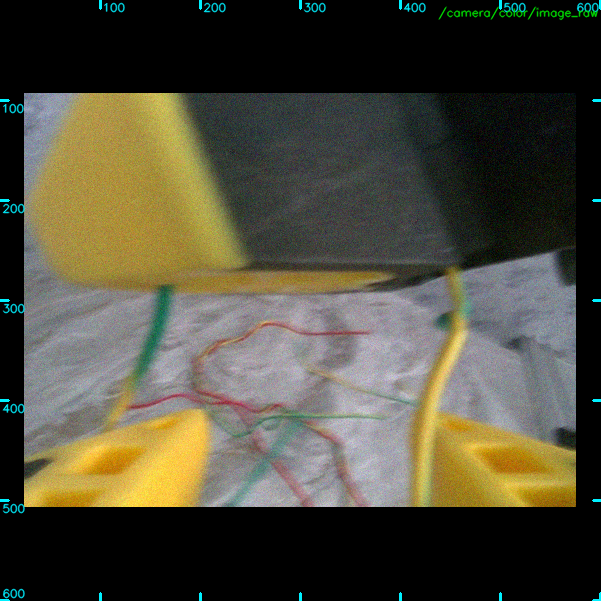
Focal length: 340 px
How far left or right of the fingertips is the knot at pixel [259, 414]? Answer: 5.2 cm left
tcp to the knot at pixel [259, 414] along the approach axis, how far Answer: 20.4 cm
